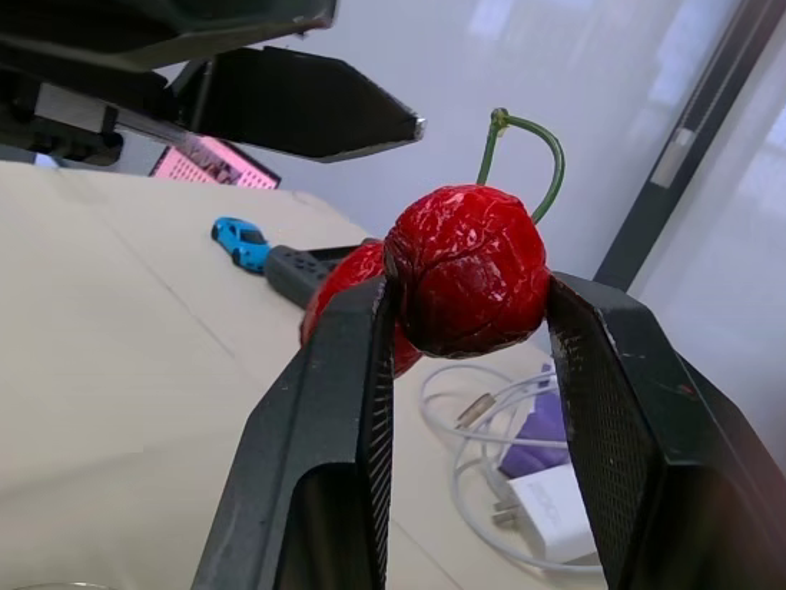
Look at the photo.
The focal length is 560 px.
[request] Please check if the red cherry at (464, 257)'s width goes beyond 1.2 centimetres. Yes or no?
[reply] Yes.
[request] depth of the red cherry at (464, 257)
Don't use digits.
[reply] Nine centimetres.
